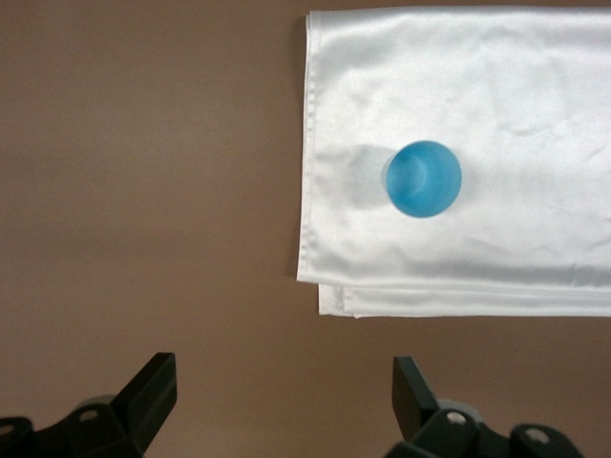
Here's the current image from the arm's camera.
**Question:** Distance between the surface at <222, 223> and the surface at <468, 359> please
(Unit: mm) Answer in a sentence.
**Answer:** The 3D distance between the surface at <222, 223> and the surface at <468, 359> comes to 367 millimeters.

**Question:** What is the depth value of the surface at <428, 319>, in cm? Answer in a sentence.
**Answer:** The camera sees the surface at <428, 319> at a depth of 47.9 centimeters.

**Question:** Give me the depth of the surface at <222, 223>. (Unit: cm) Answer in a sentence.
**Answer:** In camera coordinates, the surface at <222, 223> has a depth of 46.0 centimeters.

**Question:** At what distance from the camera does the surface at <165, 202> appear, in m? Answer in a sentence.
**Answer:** The depth of the surface at <165, 202> is 0.456 meters.

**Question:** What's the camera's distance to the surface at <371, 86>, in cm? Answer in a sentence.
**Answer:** The z-distance from the camera to the surface at <371, 86> is 41.9 centimeters.

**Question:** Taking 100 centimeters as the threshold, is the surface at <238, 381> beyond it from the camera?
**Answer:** No

